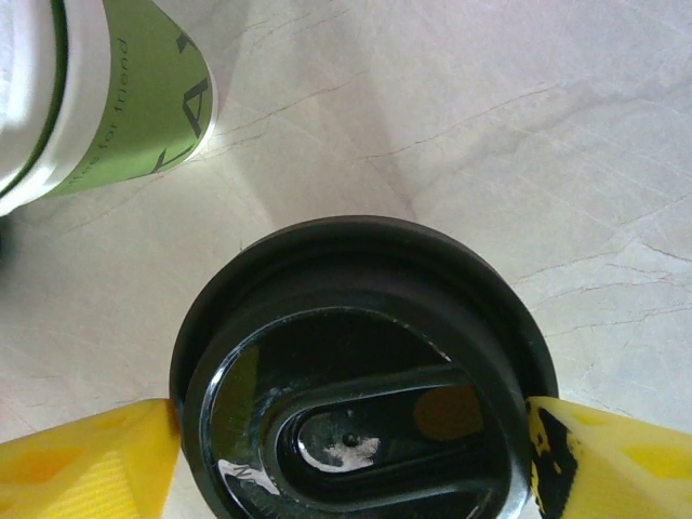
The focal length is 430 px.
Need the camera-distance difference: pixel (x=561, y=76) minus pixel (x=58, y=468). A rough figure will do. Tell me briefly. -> Depth-wise, pixel (x=561, y=76) exceeds pixel (x=58, y=468) by 106 mm.
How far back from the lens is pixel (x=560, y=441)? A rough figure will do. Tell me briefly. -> The camera depth at pixel (x=560, y=441) is 77 mm.
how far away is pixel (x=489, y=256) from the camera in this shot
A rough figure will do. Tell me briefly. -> Looking through the camera, pixel (x=489, y=256) is about 195 mm away.
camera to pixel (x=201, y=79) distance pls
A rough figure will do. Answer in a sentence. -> In this image, the depth of pixel (x=201, y=79) is roughly 166 mm.
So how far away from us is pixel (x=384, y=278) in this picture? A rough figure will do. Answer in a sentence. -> The estimated depth of pixel (x=384, y=278) from the camera is 78 mm.
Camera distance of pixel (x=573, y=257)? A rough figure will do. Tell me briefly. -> The camera depth at pixel (x=573, y=257) is 191 mm.
